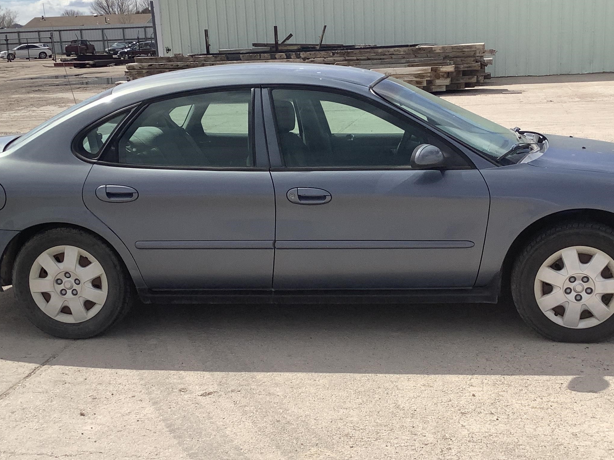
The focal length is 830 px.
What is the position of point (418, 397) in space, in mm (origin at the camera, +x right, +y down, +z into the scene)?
(516, 775, 3784)

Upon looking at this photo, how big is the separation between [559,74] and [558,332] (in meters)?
24.5

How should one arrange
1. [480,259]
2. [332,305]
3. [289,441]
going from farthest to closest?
[332,305]
[480,259]
[289,441]

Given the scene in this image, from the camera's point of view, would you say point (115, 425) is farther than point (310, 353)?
No

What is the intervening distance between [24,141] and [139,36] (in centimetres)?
7981

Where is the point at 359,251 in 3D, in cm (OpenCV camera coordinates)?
(28, 12, 438)

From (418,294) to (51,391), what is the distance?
6.31 feet

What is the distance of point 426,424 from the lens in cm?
351

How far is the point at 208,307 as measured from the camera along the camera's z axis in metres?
5.22

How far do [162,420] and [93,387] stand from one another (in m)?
0.58

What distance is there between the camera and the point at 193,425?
11.8 feet

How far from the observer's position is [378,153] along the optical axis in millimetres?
4442

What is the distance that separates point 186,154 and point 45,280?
3.45 feet

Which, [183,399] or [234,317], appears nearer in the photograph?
[183,399]

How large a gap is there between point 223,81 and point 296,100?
1.41 ft

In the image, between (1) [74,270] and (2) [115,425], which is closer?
(2) [115,425]

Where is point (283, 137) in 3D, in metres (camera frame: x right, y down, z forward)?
(-0.13, -0.50, 4.51)

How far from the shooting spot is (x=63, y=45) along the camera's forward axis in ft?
262

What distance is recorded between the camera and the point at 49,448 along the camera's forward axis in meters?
3.47

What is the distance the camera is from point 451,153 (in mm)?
4330

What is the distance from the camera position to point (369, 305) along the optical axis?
5119 mm

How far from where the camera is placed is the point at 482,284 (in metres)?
4.38

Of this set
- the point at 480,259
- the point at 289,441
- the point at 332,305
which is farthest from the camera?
the point at 332,305
